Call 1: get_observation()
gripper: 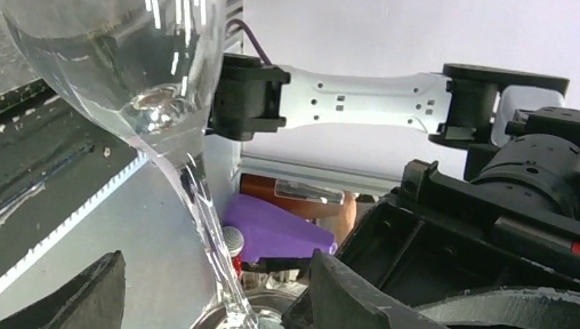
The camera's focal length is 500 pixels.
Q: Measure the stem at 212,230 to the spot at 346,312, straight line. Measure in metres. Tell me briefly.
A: Roughly 0.064 m.
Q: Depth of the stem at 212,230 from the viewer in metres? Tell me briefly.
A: 0.156 m or so.
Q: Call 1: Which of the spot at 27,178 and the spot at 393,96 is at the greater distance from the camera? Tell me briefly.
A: the spot at 393,96
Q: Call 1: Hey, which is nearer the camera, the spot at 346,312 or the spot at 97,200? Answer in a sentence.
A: That would be the spot at 346,312.
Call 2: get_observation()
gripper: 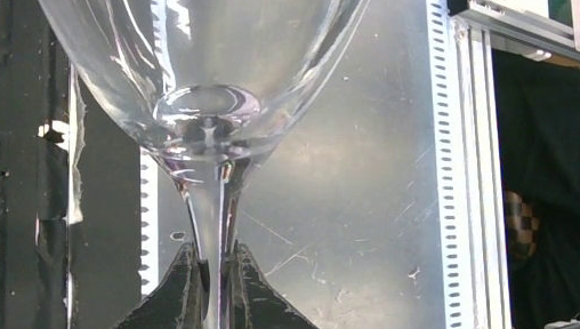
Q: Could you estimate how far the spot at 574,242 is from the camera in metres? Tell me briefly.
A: Depth: 0.921 m.
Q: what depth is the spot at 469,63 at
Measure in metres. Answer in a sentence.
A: It's 0.651 m away.
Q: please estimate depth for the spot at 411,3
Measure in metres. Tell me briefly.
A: Close to 0.595 m.
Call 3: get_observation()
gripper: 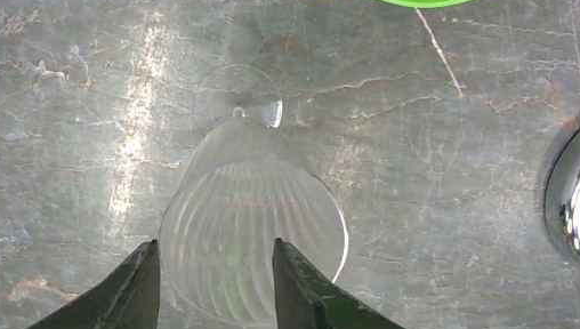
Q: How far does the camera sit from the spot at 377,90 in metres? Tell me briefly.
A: Around 0.344 m.
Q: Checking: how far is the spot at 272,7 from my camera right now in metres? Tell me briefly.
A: Roughly 0.319 m.
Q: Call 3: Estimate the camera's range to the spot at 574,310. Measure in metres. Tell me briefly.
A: Estimated at 0.419 m.
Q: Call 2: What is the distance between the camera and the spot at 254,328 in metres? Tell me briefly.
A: Looks like 0.082 m.
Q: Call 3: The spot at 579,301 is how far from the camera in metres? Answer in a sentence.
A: It's 0.417 m away.
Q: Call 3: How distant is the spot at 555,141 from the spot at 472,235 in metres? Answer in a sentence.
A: I'd say 0.086 m.
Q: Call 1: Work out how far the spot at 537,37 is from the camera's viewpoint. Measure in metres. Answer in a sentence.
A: It's roughly 0.758 m from the lens.
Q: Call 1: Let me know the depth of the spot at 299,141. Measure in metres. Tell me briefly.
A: Estimated at 0.919 m.
